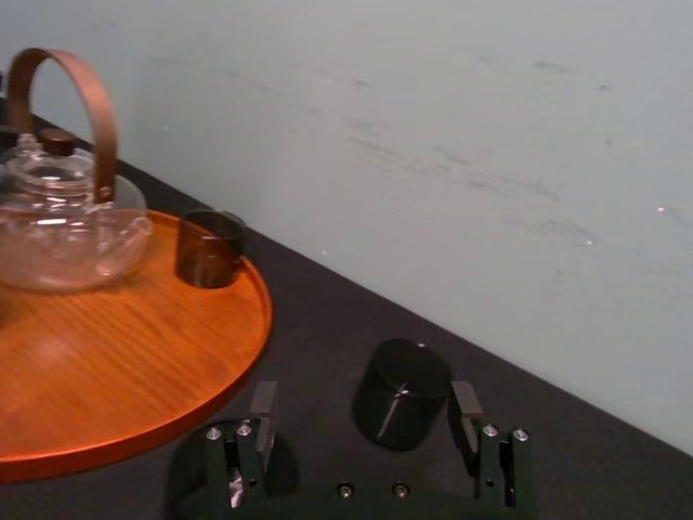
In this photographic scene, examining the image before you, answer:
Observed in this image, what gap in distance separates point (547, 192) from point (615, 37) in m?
0.14

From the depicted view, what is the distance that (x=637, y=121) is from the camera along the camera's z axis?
1.235 ft

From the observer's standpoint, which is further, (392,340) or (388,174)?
(388,174)

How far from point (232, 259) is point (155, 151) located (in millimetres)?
307

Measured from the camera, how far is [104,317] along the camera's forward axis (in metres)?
0.35

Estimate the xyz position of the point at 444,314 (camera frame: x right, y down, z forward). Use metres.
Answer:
(0.114, 0.057, 0.510)

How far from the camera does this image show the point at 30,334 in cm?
31.7

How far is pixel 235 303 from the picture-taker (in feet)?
1.37

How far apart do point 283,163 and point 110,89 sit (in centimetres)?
31.2

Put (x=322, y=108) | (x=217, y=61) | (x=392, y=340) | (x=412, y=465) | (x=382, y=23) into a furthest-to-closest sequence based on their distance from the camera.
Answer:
1. (x=217, y=61)
2. (x=322, y=108)
3. (x=382, y=23)
4. (x=392, y=340)
5. (x=412, y=465)

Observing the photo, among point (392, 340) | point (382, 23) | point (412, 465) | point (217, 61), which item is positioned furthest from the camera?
point (217, 61)

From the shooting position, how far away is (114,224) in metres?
0.36

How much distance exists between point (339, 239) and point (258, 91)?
8.21 inches

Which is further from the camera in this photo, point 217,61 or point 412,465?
point 217,61

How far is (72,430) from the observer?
10.30 inches

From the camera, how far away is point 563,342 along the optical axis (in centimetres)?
46.1

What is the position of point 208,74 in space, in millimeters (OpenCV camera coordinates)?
(-182, -249, 547)

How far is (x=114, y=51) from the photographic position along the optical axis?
0.60m

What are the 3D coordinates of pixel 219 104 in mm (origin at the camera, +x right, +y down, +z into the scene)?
(-170, -212, 554)

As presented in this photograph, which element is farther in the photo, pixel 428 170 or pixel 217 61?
pixel 217 61

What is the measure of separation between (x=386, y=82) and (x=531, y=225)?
21.6 centimetres

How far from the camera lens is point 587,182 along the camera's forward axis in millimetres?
408

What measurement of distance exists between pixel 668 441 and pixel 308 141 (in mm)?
517
